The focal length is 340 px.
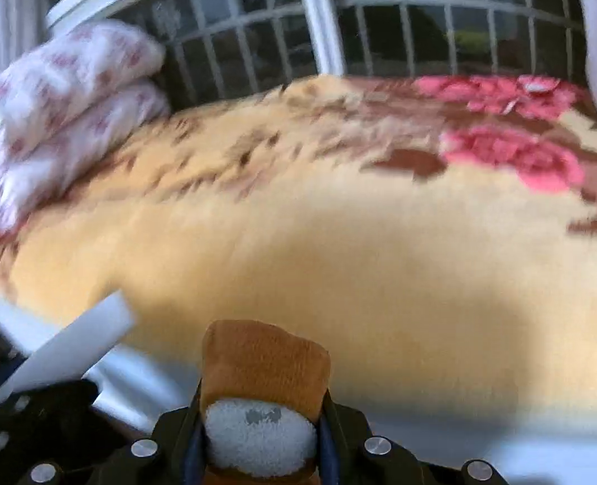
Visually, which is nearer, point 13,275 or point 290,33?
point 13,275

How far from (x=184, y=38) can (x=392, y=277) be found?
100.9 centimetres

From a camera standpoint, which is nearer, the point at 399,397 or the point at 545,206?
the point at 399,397

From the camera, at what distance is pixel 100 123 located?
0.617 m

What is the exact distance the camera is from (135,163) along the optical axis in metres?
0.542

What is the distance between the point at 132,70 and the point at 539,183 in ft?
2.722

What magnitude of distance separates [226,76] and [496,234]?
36.24 inches

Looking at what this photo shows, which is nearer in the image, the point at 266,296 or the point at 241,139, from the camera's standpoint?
the point at 266,296

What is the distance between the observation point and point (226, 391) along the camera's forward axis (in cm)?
8.2

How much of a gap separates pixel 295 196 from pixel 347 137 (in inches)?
7.30

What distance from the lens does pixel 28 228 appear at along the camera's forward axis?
1.274ft

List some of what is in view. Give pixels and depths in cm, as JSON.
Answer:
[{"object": "bed", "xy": [371, 270], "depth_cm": 20.2}, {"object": "brown-and-white sponge-like wad", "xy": [265, 388], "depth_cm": 8.3}]

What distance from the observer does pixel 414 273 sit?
195 millimetres

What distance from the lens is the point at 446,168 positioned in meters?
0.360

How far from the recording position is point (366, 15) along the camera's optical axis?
711mm

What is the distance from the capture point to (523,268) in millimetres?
180

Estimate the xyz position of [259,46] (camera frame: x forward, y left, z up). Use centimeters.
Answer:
(84.1, 9.1, 55.1)

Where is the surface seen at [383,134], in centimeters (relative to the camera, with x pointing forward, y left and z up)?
(45.1, -11.8, 15.1)
